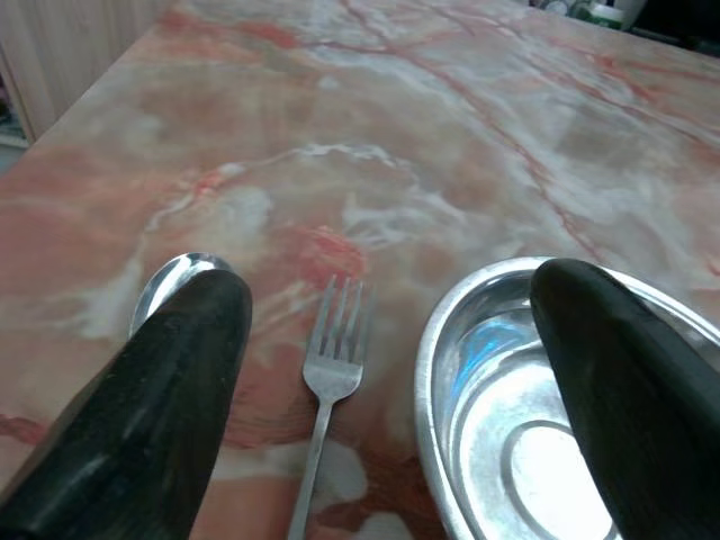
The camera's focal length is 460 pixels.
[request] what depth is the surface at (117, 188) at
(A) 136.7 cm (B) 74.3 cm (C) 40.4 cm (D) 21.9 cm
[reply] (D) 21.9 cm
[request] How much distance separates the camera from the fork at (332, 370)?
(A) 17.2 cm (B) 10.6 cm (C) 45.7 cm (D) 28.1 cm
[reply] (A) 17.2 cm
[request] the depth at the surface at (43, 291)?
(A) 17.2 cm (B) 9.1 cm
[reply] (A) 17.2 cm
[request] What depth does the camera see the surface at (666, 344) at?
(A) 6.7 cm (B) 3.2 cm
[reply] (A) 6.7 cm
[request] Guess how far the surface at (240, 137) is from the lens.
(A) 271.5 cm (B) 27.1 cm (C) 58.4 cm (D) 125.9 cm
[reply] (B) 27.1 cm
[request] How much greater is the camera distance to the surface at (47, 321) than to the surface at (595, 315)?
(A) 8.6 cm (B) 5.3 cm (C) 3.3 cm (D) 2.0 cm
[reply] (A) 8.6 cm
